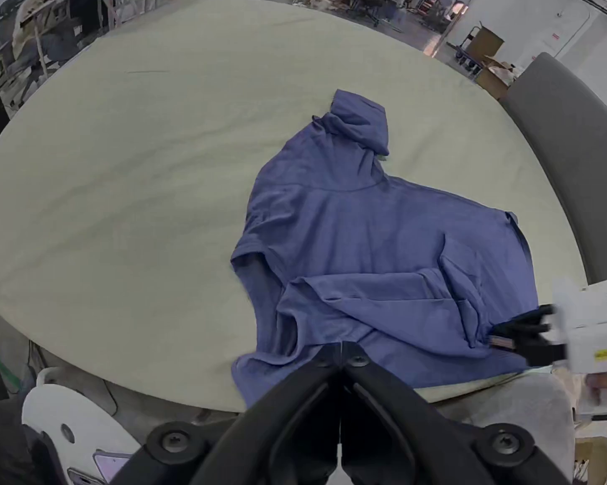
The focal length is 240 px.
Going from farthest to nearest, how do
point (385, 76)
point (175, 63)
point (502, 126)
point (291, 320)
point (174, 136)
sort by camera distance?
point (502, 126), point (385, 76), point (175, 63), point (174, 136), point (291, 320)

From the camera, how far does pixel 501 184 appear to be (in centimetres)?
46.8

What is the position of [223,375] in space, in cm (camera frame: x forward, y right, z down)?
(20.0, -8.0, 12.6)

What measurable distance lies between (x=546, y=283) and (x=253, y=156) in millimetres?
692

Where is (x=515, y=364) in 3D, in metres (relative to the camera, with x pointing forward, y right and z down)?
(0.254, 0.346, 0.213)

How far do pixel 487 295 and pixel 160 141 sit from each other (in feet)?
1.848

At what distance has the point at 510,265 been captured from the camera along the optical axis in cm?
34.4

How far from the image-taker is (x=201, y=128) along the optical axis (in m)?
0.319

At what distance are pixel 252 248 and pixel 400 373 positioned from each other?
0.218 meters

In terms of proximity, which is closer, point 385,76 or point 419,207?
point 419,207

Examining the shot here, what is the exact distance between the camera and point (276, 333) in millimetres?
227

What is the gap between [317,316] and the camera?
23.9 cm

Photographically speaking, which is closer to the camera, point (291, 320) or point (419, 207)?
point (291, 320)

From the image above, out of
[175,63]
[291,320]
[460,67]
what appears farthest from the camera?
[460,67]

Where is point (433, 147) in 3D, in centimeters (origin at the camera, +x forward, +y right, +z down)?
(43.8, 27.8, -21.0)

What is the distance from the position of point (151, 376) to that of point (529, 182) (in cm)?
105.7

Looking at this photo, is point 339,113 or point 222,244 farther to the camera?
point 339,113

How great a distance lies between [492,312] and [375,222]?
252 millimetres

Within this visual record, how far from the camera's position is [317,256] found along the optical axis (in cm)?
26.8

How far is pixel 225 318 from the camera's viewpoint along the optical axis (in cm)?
22.4

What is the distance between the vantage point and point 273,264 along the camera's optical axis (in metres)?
0.254

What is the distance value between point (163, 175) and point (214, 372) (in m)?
0.242

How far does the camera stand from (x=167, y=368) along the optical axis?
18.9 centimetres
